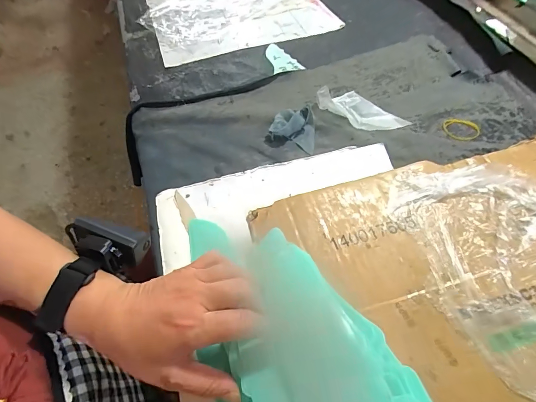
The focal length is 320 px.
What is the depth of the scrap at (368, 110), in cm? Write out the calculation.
Edges: (320, 88), (396, 128)
Actual size: about 12.2 cm
Size in the image = sqrt((396 - 320)^2 + (128 - 88)^2) = 86 px
Depth = focal length * actual size / size in the image = 320 * 12.2 / 86 = 45.4 cm
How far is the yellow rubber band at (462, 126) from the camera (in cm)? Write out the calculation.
Edges: (441, 126), (480, 132)
Actual size: about 5.3 cm
Size in the image = sqrt((480 - 441)^2 + (132 - 126)^2) = 39 px
Depth = focal length * actual size / size in the image = 320 * 5.3 / 39 = 43.5 cm
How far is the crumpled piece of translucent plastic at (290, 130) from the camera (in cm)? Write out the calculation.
Edges: (265, 137), (314, 137)
Actual size: about 6.8 cm
Size in the image = 314 - 265 = 49 px
Depth = focal length * actual size / size in the image = 320 * 6.8 / 49 = 44.4 cm
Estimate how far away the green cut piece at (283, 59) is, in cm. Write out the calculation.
Edges: (269, 44), (302, 70)
Actual size: about 7.1 cm
Size in the image = sqrt((302 - 269)^2 + (70 - 44)^2) = 42 px
Depth = focal length * actual size / size in the image = 320 * 7.1 / 42 = 54.1 cm
